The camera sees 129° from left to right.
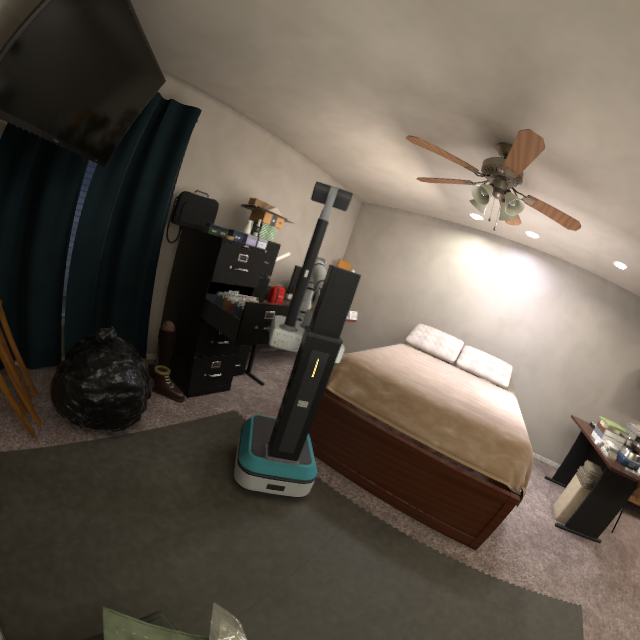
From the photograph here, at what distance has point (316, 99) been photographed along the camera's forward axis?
1602mm

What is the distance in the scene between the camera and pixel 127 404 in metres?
1.29

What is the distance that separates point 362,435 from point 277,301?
1551 mm

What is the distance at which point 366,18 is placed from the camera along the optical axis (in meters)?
0.73

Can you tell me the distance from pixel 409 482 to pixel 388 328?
8.468 feet

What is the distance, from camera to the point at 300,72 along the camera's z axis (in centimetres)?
129.7

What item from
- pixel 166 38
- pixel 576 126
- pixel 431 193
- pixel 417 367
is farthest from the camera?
pixel 431 193

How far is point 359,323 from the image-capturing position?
415.7cm

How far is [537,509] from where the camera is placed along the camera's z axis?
1.63m

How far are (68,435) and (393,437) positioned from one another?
1.97 metres

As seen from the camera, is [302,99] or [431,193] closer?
[302,99]

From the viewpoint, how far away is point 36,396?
1.18 m

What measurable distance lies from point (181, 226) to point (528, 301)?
3.85 m

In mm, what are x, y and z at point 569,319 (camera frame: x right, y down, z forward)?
(3029, -6, 2524)

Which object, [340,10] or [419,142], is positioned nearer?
[340,10]

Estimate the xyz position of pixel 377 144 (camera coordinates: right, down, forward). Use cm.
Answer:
(48.7, -148.8, 206.6)

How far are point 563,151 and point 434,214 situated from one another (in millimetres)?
2455

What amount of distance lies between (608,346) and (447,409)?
280.0 cm

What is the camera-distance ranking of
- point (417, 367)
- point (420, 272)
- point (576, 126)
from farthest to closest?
point (420, 272), point (417, 367), point (576, 126)

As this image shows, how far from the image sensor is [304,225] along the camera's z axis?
133.06 inches

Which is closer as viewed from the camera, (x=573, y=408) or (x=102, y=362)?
(x=102, y=362)

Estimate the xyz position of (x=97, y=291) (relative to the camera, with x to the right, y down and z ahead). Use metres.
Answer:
(-1.701, -0.218, 1.707)

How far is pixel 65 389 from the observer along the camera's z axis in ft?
3.46
